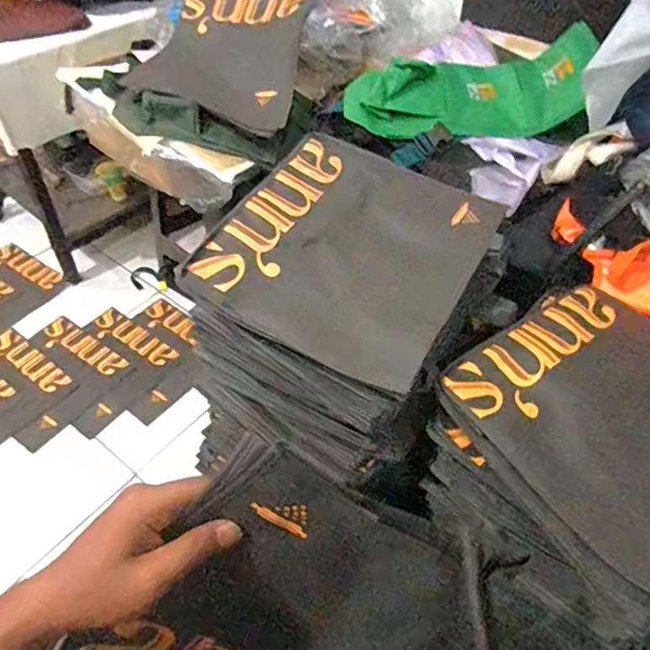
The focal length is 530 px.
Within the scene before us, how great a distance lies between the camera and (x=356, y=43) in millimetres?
1012

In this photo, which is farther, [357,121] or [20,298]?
[20,298]

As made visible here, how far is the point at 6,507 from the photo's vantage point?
1236 millimetres

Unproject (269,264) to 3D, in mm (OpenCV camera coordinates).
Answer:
(-60, -66, 582)

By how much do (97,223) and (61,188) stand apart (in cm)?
18.4

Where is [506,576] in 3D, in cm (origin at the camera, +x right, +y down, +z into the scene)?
(21.0, 29.1, 60.0)

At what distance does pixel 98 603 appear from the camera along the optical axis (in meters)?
0.314

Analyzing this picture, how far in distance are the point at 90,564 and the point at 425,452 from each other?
0.396 metres

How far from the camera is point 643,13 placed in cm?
56.8

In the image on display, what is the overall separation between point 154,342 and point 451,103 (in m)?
0.987

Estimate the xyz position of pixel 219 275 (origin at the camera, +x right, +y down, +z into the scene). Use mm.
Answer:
(-111, -53, 566)

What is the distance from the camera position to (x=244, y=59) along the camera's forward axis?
956 millimetres

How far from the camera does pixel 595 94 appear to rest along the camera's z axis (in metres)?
0.660

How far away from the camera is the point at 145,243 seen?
165.5 cm

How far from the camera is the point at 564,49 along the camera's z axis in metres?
0.892

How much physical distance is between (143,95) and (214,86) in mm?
121

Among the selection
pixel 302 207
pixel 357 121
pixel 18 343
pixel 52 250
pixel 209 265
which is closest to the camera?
pixel 209 265

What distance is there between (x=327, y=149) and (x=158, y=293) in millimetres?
1044

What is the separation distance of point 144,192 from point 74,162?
0.870 feet

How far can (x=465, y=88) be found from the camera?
3.007 feet

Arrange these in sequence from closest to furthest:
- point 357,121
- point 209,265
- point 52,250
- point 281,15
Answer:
point 209,265, point 357,121, point 281,15, point 52,250

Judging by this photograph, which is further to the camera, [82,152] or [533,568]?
[82,152]

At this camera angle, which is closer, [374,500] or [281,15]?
[374,500]
